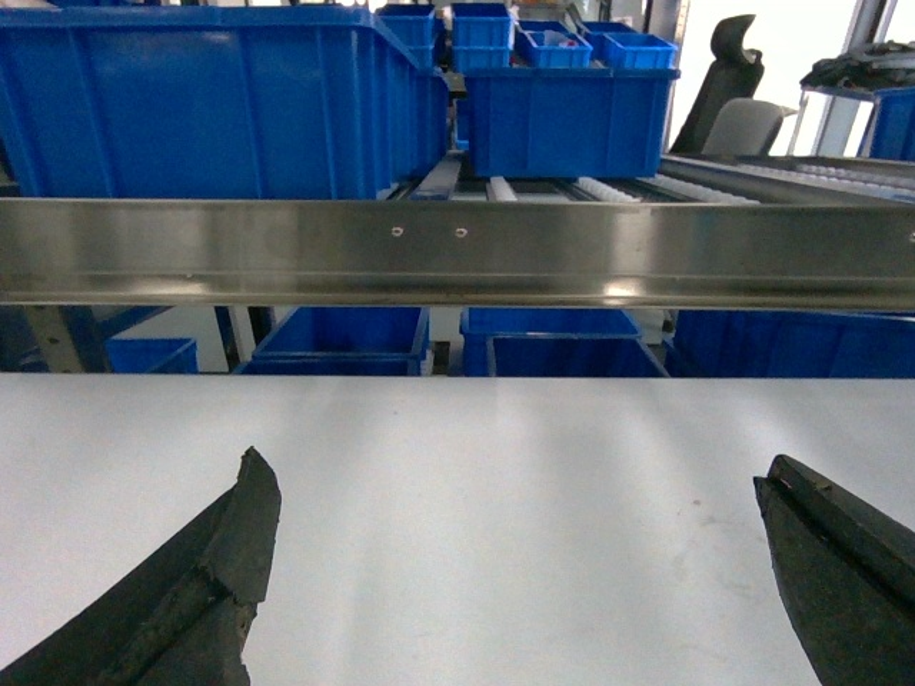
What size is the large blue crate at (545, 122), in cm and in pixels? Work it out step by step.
Physical span ≈ 31.4 cm
Edge pixels: (472, 122), (664, 122)
Apparent span = 664 − 472 = 192 px
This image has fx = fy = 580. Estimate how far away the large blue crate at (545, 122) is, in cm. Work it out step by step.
Depth = focal length × physical span ÷ apparent span = 580 × 31.4 ÷ 192 = 94.9 cm
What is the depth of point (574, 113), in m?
0.939
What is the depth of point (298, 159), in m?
0.504
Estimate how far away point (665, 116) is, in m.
0.938
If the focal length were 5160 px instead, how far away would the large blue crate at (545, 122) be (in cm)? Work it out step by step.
Depth = focal length × physical span ÷ apparent span = 5160 × 31.4 ÷ 192 = 843.9 cm
